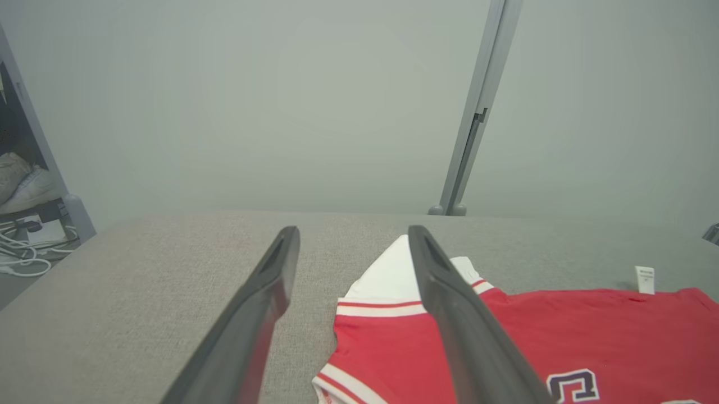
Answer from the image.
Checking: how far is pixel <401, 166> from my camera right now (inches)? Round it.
28 inches from the camera.
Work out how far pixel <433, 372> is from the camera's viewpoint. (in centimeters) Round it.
About 21 centimeters.
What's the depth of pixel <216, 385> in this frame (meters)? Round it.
It's about 0.05 meters away.
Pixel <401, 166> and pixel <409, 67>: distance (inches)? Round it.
About 9 inches.
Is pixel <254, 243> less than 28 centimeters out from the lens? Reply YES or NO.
NO.
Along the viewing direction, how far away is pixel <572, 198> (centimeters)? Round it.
Close to 80 centimeters.
